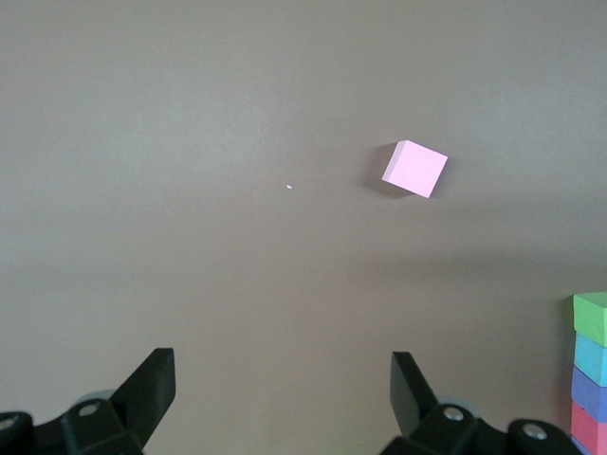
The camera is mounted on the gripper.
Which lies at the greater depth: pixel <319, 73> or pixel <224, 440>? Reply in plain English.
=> Probably pixel <224, 440>.
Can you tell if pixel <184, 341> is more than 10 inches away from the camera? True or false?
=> true
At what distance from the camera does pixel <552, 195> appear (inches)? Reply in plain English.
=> Close to 21.6 inches.
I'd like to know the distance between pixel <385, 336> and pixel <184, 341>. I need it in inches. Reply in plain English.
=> That's roughly 13.3 inches.
